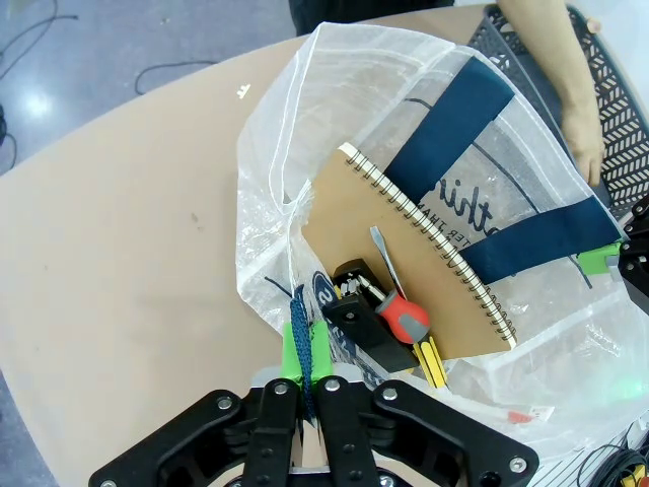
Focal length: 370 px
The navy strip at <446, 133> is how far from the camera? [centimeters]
21.4 centimeters.
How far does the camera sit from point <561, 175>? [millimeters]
179 millimeters.
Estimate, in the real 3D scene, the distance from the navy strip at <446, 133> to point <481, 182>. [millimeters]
38 millimeters.
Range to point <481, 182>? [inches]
8.6 inches.
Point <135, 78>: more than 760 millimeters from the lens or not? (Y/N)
Y.
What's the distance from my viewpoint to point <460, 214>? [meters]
0.243 meters.
